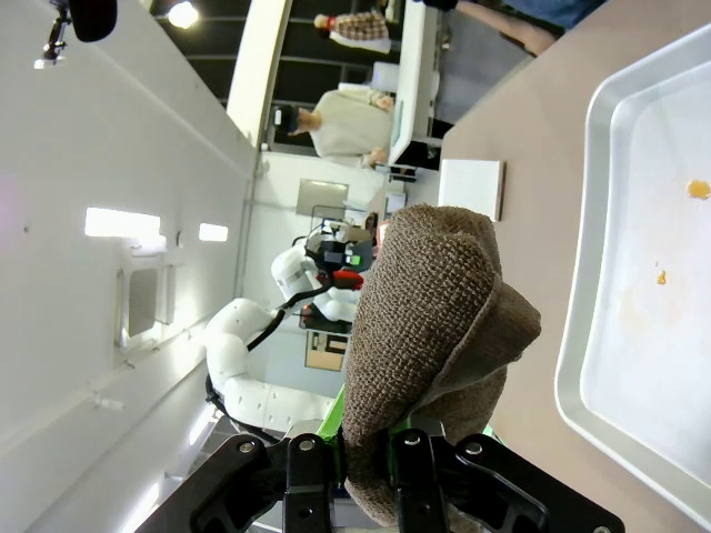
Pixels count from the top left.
Quick sanity check: the brown cloth at (428, 323) more than 0.06 metres out from the camera? (yes/no)
yes

Quick sanity check: the spot at pixel (120, 312) more than 4.9 metres out from the camera? (yes/no)
no

Quick sanity check: the spot at pixel (429, 19) more than 2.9 metres out from the camera? (yes/no)
no

Quick sanity check: the spot at pixel (450, 345) more than 0.19 metres out from the camera? (yes/no)
no

Quick sanity check: the spot at pixel (158, 455) more than 2 metres out from the camera? (yes/no)
yes

Quick sanity check: the spot at pixel (62, 271) more than 0.7 metres out from the camera? (yes/no)
yes

